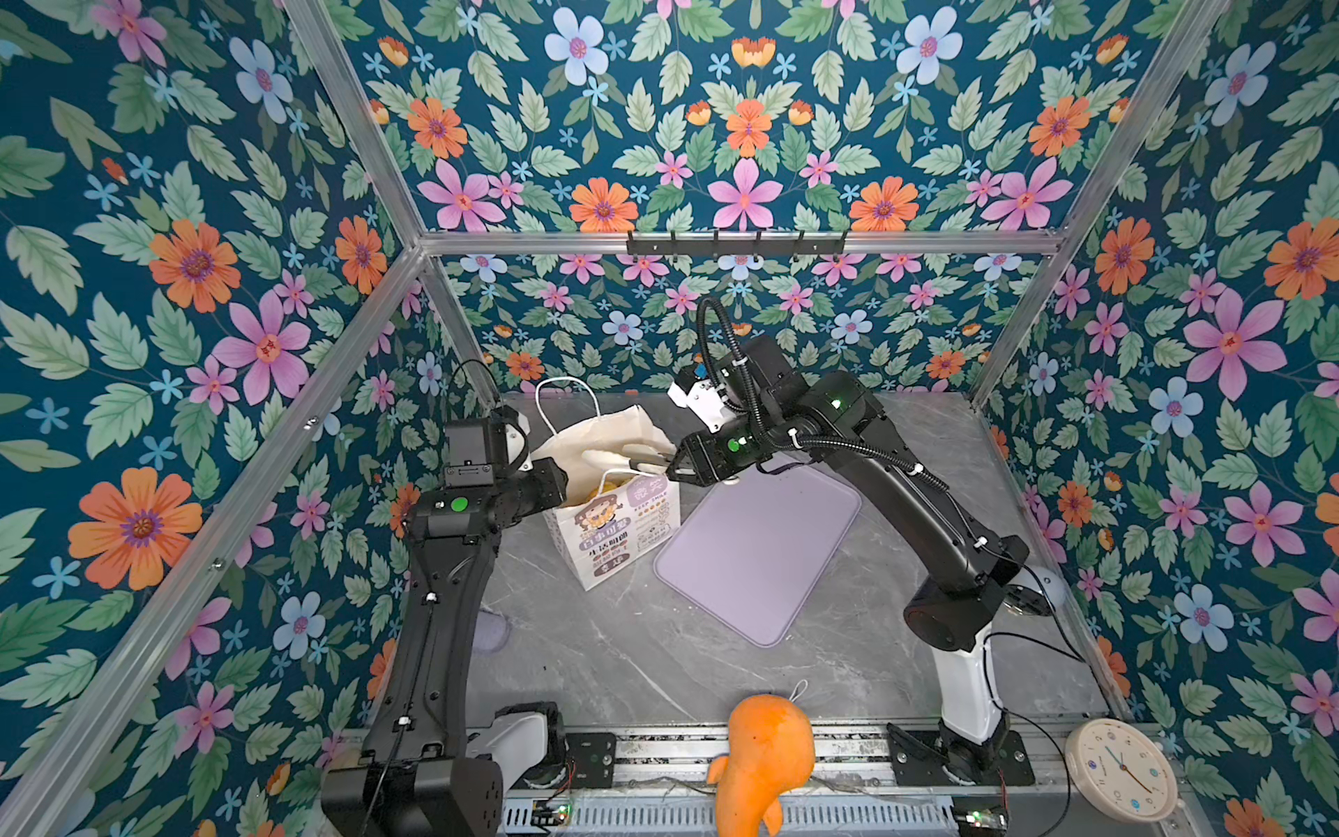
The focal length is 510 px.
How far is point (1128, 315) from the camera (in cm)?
83.2
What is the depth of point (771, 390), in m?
0.53
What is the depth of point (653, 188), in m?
0.89
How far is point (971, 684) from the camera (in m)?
0.58
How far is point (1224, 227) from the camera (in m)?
0.67
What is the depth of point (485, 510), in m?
0.50
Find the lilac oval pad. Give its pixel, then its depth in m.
(492, 630), 0.859 m
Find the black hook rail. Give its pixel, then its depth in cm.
(674, 246), 93.6 cm
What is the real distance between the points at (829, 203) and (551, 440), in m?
0.63
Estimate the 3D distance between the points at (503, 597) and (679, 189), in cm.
79.1
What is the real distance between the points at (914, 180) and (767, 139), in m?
0.26
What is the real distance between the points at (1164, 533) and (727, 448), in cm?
70.5
